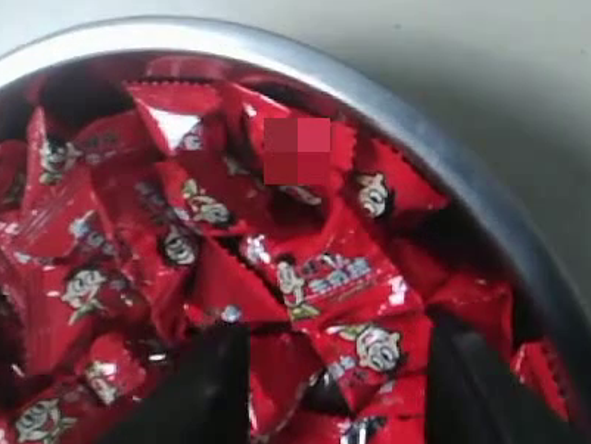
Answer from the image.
In the pointing direction, the distance still to close between the jaws and the bowl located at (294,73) is 5.2 centimetres.
Lining my fingers up with the bowl takes a sideways move of 0.9 centimetres left.
From the hand camera's perspective, the bowl is offset from the gripper centerline by 3.9 centimetres up.
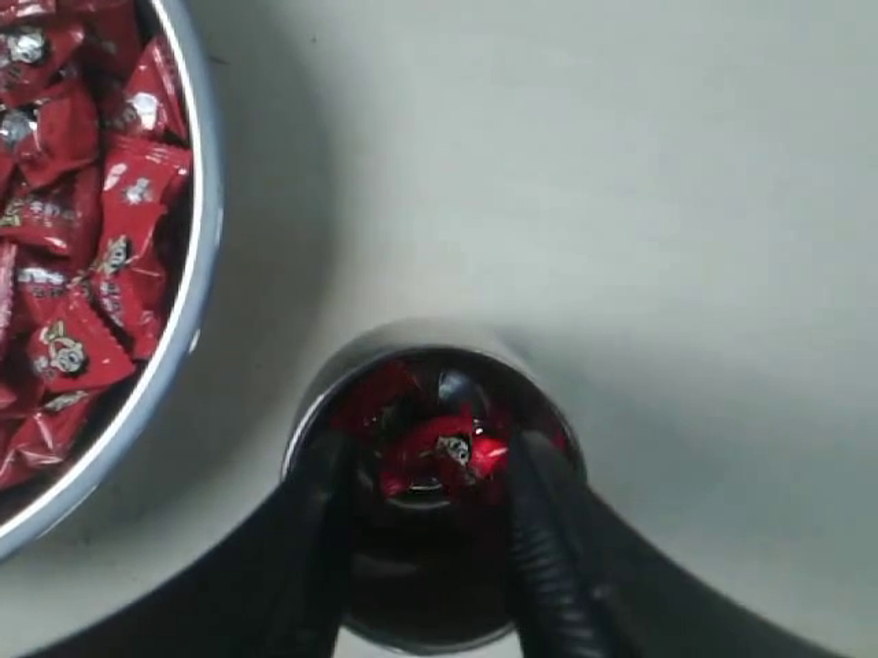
In the pointing direction, the distance still to close between the jaws and the bowl located at (34,507) is 4.7 centimetres.
Lining my fingers up with the bowl located at (34,507) takes a sideways move of 10.3 centimetres left.
From the hand camera's perspective, the bowl located at (34,507) is offset from the gripper centerline by 4.0 centimetres down.
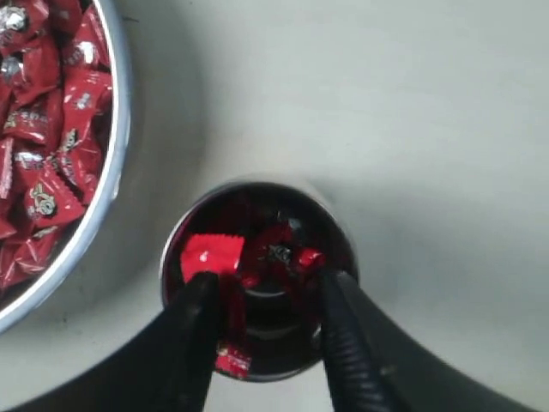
In the pointing direction, the distance still to close between the jaws and the red candy located at (52,205) is 8.1 centimetres.
Lining my fingers up with the red candy located at (52,205) takes a sideways move of 10.0 centimetres left.
